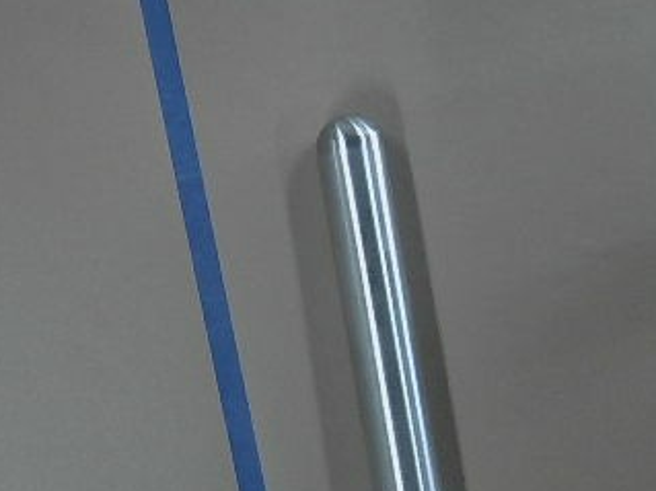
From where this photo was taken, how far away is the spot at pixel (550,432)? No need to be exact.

37 centimeters.

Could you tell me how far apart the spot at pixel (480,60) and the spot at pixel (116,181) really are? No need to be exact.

14 centimeters.

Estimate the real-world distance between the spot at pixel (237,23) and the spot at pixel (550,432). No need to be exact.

19 centimeters.

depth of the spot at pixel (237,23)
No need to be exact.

35 centimeters.

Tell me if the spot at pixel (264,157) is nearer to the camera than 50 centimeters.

Yes.

